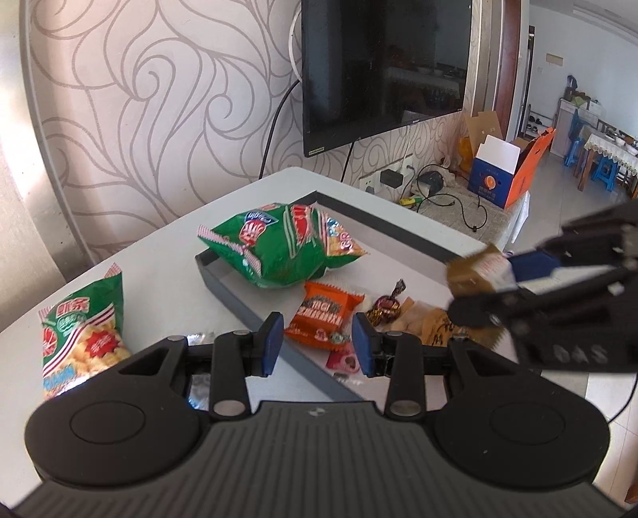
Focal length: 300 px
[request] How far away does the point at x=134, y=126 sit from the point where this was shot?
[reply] 37.9 centimeters
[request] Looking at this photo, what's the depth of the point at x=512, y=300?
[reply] 11.5 centimeters
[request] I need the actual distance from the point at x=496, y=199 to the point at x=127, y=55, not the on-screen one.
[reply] 137.4 centimeters
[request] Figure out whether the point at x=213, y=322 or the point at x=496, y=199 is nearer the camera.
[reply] the point at x=213, y=322
